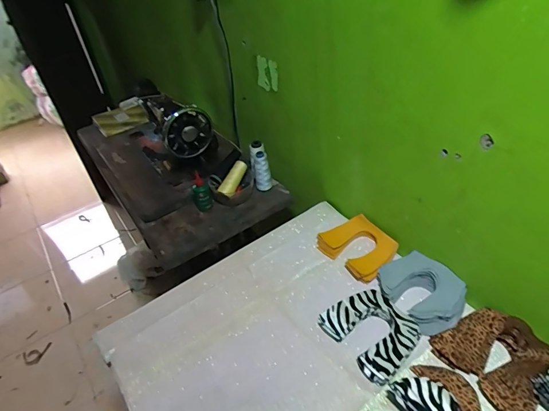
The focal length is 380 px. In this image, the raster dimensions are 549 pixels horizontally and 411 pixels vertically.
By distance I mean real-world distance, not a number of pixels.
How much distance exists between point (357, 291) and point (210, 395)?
1.132 ft

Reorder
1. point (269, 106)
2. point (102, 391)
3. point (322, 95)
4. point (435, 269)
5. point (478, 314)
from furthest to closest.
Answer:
1. point (102, 391)
2. point (269, 106)
3. point (322, 95)
4. point (435, 269)
5. point (478, 314)

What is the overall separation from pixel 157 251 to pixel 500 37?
2.657 feet

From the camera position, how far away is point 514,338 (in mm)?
654

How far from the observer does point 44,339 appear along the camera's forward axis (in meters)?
1.546

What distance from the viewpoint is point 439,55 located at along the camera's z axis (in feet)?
1.883

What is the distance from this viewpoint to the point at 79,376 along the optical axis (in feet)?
4.691

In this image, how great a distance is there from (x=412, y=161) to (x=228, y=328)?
475mm

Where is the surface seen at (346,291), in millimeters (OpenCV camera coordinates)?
(149, 179, 798)

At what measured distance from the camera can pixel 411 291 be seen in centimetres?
77.7

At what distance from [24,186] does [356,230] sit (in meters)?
2.447

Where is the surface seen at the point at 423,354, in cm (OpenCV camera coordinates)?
(26.3, 26.3, 67.9)

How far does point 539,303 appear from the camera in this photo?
62.6 cm

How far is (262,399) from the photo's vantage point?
653 millimetres

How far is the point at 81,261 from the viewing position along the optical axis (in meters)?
1.882

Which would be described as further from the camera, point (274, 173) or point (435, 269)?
point (274, 173)

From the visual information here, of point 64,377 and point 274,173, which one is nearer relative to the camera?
point 274,173

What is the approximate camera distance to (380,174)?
2.617 ft

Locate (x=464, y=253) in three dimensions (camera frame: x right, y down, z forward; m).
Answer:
(0.350, 0.089, 0.709)

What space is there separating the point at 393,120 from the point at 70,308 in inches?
63.53

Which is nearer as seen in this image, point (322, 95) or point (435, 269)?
point (435, 269)

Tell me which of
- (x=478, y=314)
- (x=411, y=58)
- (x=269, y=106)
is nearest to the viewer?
(x=411, y=58)

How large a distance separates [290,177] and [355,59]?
416mm
